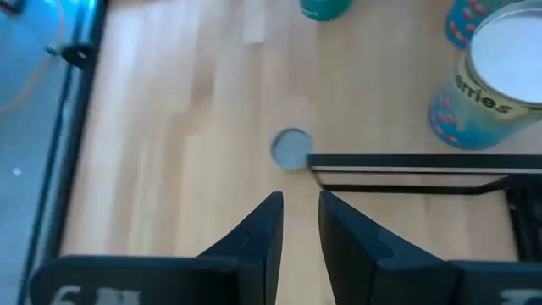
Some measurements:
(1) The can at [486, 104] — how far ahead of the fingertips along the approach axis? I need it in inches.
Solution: 3.2 in.
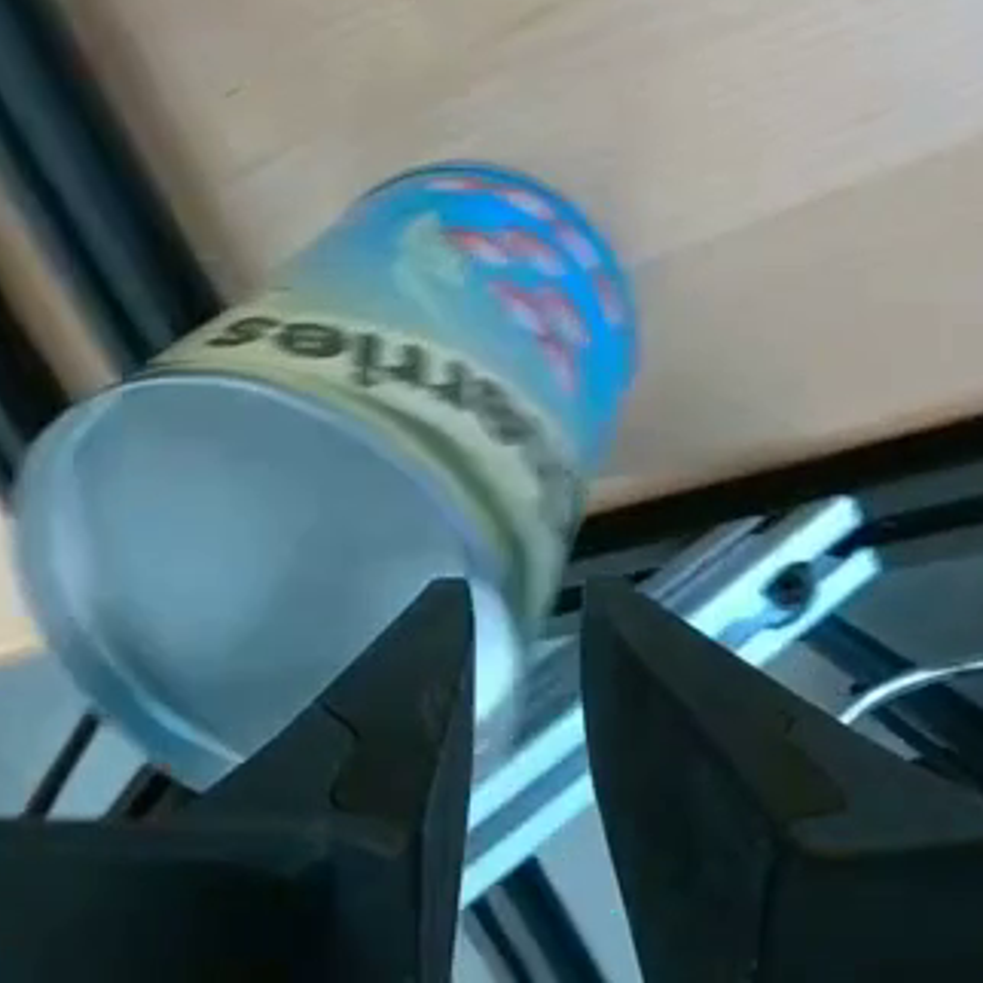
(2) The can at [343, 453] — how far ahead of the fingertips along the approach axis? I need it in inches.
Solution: 0.8 in.
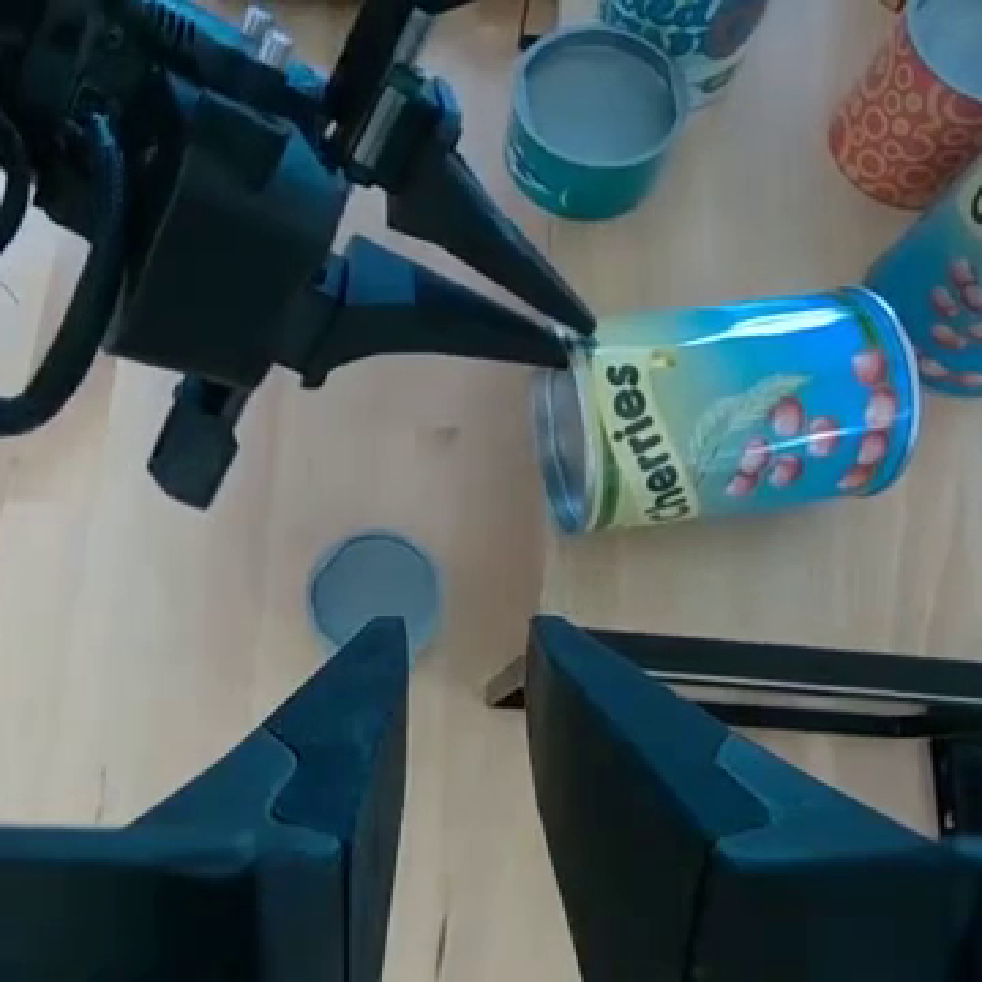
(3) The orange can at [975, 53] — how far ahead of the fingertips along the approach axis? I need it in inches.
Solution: 9.6 in.
